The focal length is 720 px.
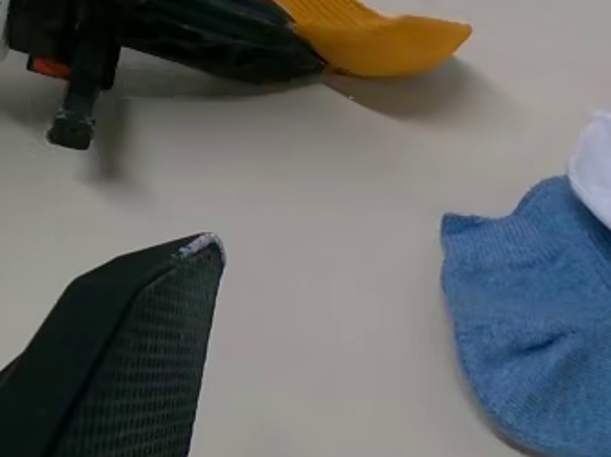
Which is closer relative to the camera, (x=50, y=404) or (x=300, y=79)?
(x=50, y=404)

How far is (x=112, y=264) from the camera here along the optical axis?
84mm

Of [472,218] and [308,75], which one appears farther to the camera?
[308,75]

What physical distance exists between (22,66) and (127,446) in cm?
25.0

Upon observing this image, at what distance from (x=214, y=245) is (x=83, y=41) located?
163mm

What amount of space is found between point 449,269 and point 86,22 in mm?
139

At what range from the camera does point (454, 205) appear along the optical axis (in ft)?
0.79

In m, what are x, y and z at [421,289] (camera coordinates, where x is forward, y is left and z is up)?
(0.213, -0.035, -0.018)

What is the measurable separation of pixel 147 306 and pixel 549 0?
1.096 ft

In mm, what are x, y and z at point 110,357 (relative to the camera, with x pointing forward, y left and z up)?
(70, 18, -12)

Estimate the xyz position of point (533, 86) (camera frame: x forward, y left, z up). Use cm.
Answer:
(29.3, -9.6, 6.0)

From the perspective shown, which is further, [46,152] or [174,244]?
[46,152]

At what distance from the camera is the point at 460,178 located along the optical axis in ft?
0.82

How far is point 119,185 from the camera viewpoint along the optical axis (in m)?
0.24

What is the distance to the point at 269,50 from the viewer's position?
267 millimetres

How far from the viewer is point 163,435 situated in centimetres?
8.4

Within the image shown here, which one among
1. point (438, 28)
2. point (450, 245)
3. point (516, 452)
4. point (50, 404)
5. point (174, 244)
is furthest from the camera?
point (438, 28)

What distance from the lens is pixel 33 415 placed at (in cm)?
6.4

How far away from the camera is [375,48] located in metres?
0.27

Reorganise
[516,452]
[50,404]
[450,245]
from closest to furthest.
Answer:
[50,404] → [516,452] → [450,245]

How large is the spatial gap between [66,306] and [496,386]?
4.96 inches

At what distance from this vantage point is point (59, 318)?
7.4 cm

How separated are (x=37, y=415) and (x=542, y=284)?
6.53 inches
